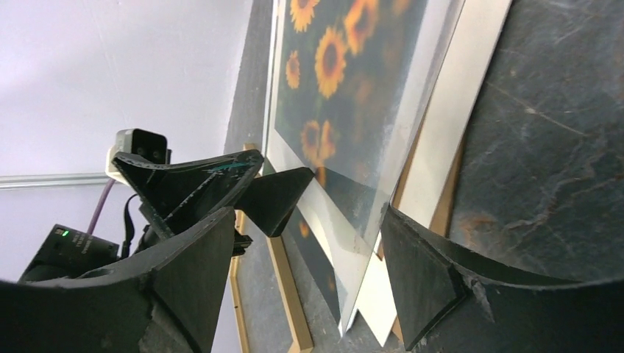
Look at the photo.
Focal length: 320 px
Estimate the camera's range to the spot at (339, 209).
Roughly 25.5 cm from the viewpoint.
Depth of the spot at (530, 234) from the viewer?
Looks like 11.8 cm.
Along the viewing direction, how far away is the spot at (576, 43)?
Approximately 10.1 cm.
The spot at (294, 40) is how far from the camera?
Estimated at 32.8 cm.
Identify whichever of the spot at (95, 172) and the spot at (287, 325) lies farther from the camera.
Looks like the spot at (95, 172).
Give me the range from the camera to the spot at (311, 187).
Depth: 30.6 cm.
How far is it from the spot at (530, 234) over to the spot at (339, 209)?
Approximately 14.9 cm.
